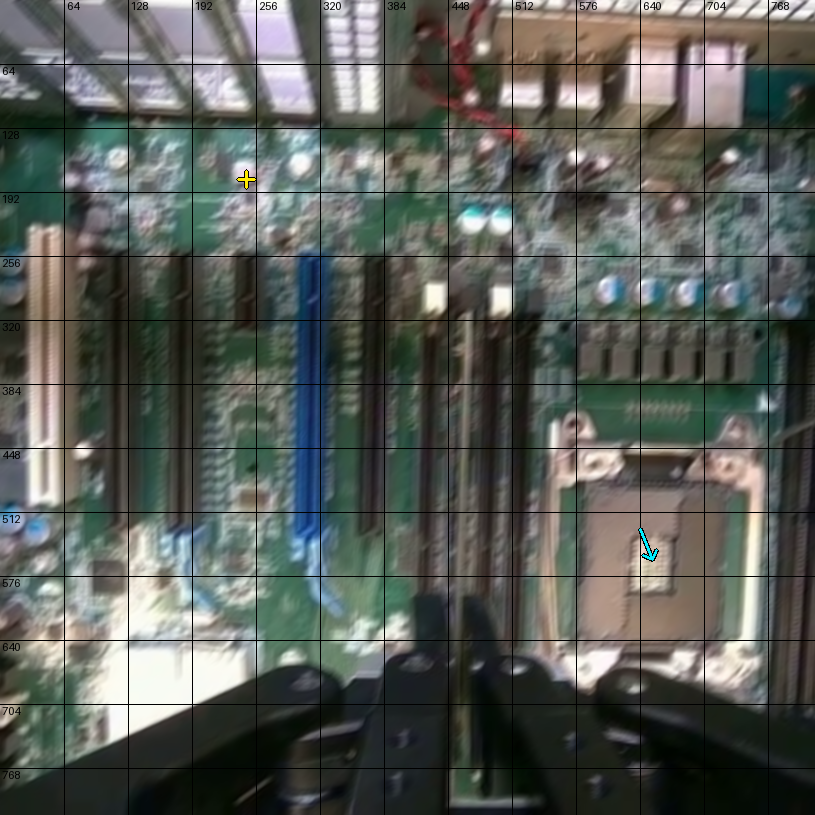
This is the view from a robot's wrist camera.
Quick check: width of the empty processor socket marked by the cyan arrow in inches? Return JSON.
{"estimate_in": 1.9}
